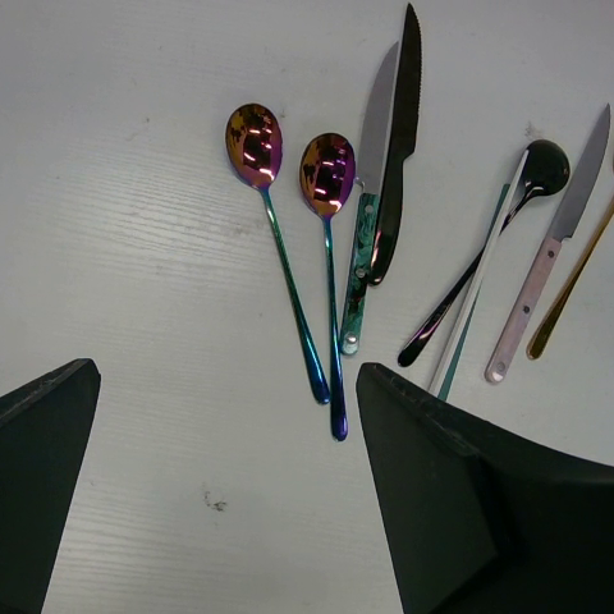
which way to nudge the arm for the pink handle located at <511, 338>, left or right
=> Right
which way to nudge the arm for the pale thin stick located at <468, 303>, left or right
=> Right
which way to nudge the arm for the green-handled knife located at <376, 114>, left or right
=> Right
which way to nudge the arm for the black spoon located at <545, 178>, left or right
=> Right
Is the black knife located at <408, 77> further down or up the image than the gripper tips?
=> Up
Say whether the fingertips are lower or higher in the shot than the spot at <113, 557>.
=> Higher
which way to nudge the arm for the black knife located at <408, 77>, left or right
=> Right
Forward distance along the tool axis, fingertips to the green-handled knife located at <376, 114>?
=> Approximately 25.8cm
